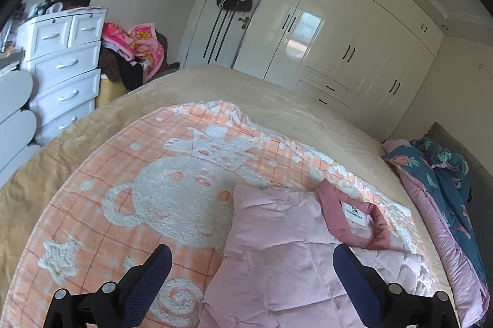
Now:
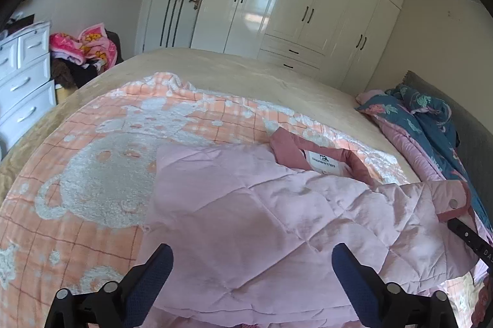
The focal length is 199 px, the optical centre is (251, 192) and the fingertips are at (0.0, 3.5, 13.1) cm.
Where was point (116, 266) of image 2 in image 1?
[195, 280]
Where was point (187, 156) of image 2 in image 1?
[263, 204]
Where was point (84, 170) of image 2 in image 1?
[157, 186]
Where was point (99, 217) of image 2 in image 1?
[178, 234]
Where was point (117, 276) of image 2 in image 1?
[195, 287]
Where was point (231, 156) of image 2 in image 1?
[297, 212]
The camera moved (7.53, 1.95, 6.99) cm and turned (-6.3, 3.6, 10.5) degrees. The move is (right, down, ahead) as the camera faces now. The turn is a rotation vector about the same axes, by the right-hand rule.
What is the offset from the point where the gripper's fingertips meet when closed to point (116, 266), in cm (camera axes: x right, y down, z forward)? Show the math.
Same point in image 1: (195, 280)
Lens distortion: too large to triangulate
Estimated depth ≈ 16.3 cm
Right of the camera ≈ -14.2 cm
Down from the camera ≈ 7.8 cm
Offset = (right, down, depth) - fingertips = (-14.2, 7.8, 16.3) - (0.0, 3.5, 13.1) = (-14.2, 4.3, 3.2) cm
Between the fingers? no
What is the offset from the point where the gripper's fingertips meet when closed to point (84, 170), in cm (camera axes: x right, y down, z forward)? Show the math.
Same point in image 1: (157, 186)
Lens distortion: too large to triangulate
Estimated depth ≈ 21.4 cm
Right of the camera ≈ -24.6 cm
Down from the camera ≈ -3.2 cm
Offset = (right, down, depth) - fingertips = (-24.6, -3.2, 21.4) - (0.0, 3.5, 13.1) = (-24.6, -6.7, 8.3) cm
Between the fingers? no
